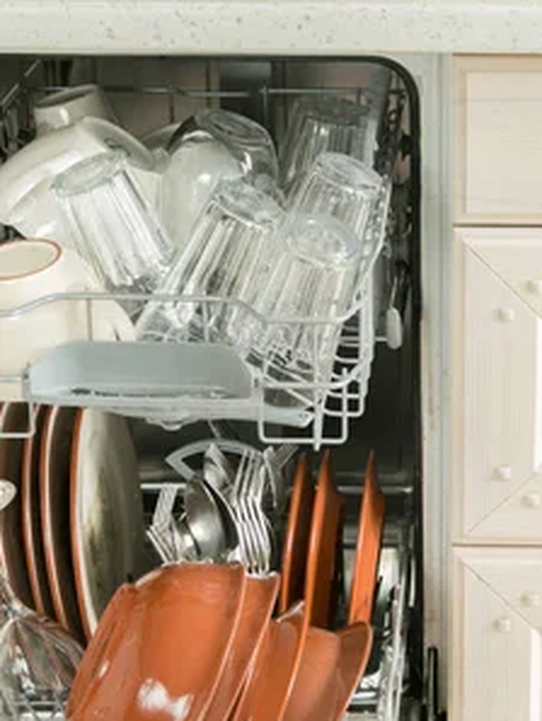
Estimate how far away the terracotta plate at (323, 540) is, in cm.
169.8
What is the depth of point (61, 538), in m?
1.654
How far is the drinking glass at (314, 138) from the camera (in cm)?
175.2
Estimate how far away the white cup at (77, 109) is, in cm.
173.3
